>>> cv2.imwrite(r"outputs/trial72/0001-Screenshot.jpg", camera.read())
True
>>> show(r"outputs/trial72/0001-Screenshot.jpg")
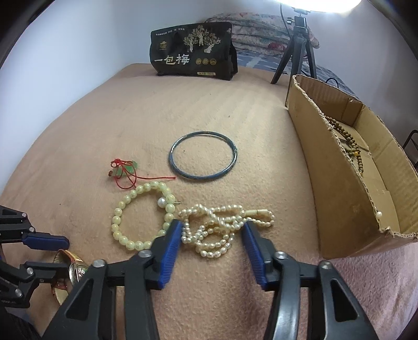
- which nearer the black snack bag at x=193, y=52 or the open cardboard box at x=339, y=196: The open cardboard box
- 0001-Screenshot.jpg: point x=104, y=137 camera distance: 196mm
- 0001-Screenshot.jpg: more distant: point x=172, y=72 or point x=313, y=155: Point x=172, y=72
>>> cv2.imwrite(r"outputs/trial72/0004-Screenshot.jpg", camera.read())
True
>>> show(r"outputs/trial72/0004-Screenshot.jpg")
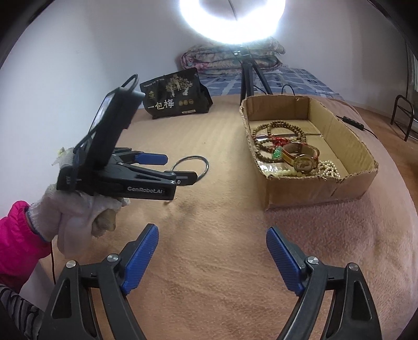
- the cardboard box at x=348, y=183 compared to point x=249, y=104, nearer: The cardboard box at x=348, y=183
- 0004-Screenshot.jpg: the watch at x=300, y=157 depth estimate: 192mm
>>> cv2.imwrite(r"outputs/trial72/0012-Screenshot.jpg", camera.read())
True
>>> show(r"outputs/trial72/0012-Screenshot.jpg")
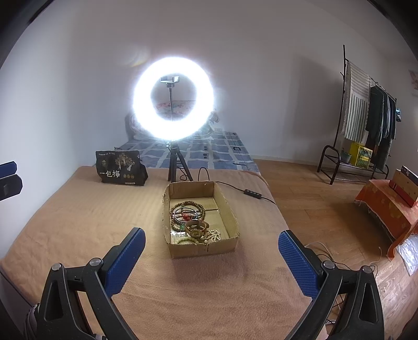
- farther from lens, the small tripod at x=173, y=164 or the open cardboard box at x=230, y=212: The small tripod
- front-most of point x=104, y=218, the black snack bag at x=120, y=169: Point x=104, y=218
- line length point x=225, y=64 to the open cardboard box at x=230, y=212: 1641mm
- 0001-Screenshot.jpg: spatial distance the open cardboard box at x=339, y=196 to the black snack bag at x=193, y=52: 405mm
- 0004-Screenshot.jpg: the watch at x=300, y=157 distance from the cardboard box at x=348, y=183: 79mm
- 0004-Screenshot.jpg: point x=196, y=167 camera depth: 278mm
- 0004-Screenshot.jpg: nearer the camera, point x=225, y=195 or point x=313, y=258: Point x=313, y=258
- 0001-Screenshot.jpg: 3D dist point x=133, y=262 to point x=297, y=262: 83mm
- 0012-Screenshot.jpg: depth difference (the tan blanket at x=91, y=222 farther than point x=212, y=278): 98mm
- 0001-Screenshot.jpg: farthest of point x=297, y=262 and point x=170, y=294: Point x=170, y=294
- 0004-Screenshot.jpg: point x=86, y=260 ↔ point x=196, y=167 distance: 257mm
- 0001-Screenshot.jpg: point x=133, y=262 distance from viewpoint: 67mm
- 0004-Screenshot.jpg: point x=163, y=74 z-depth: 866mm
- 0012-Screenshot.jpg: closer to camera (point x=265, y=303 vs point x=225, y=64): Point x=265, y=303
